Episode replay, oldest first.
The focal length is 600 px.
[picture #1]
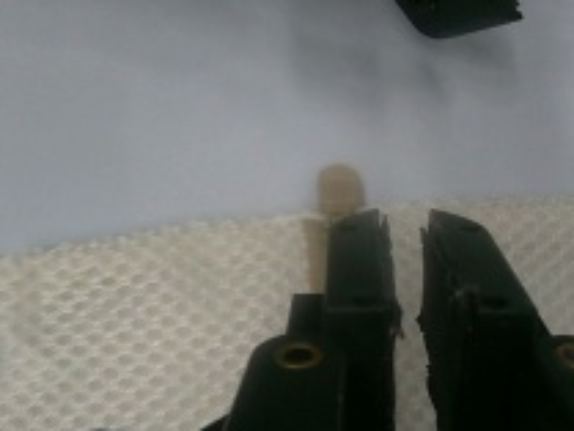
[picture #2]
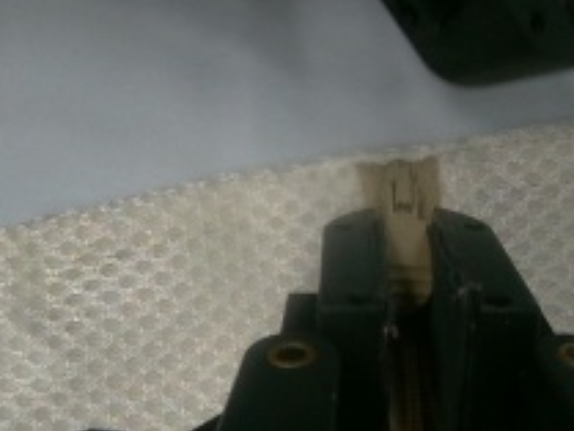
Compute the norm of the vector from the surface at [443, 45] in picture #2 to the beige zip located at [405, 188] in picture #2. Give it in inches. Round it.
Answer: 1 in.
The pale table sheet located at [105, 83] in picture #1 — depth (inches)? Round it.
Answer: 7 in.
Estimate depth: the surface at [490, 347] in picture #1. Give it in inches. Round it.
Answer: 3 in.
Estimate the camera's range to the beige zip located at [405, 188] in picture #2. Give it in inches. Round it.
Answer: 4 in.
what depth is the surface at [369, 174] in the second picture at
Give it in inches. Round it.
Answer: 5 in.
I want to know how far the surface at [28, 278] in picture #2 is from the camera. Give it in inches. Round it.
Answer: 5 in.
